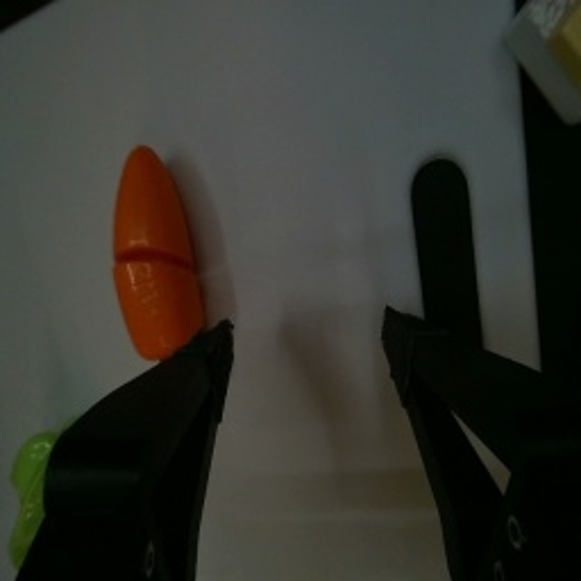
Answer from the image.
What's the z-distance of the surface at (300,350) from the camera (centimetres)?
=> 16.2
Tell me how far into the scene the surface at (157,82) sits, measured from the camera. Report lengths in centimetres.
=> 16.8
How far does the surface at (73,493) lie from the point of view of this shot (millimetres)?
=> 69
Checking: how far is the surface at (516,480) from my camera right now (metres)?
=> 0.073
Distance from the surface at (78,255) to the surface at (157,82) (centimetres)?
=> 8.7
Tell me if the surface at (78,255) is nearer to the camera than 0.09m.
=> nope
